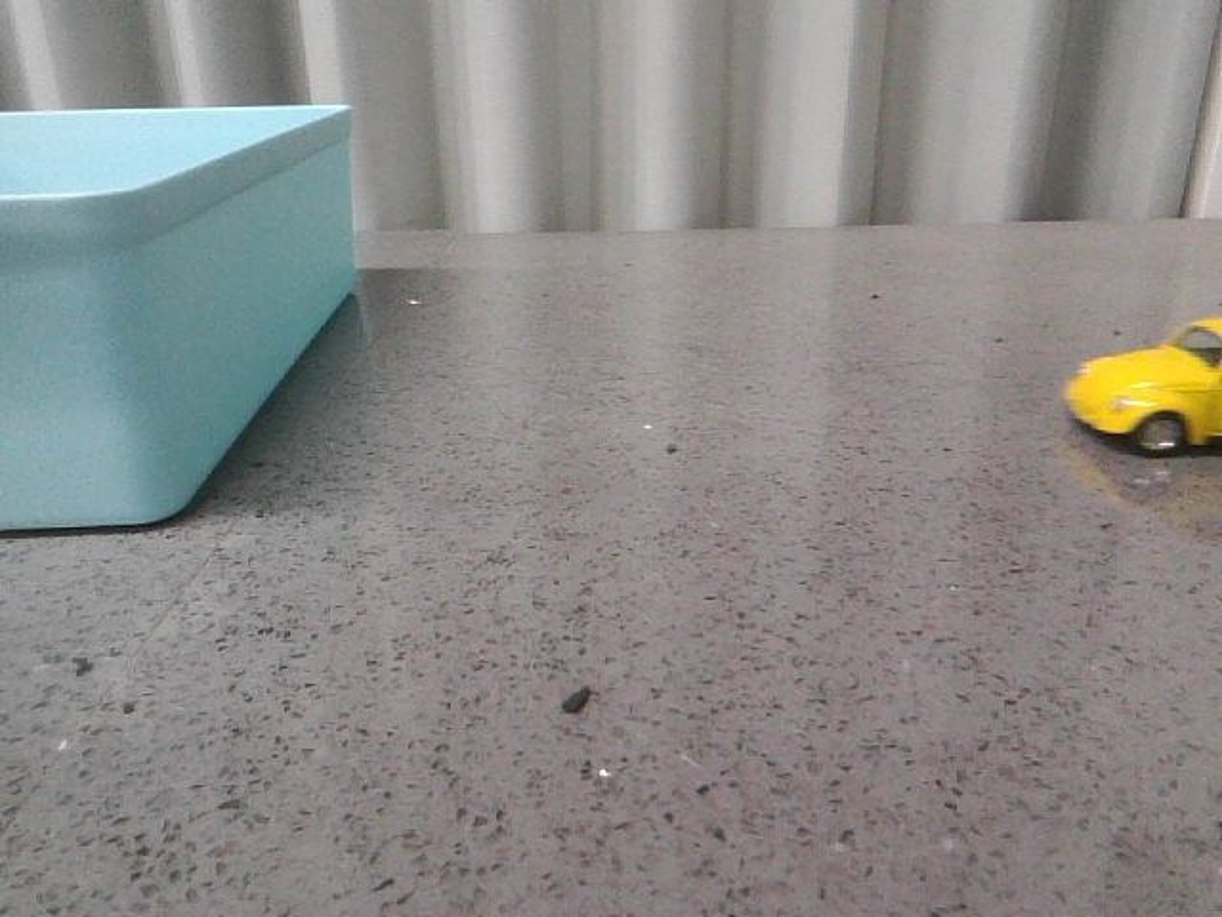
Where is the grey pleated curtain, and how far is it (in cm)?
(468, 113), 71.7 cm
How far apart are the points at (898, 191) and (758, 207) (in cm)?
12.1
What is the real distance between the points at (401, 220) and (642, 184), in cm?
19.6
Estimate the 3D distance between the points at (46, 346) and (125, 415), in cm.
2.7
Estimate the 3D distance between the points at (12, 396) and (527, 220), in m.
0.505
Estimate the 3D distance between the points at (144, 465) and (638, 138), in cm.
51.9
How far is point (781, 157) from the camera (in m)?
0.732
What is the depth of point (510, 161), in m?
0.708
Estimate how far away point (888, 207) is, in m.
0.791
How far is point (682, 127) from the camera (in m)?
0.700
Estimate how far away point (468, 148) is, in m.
0.731
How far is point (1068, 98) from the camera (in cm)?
76.7
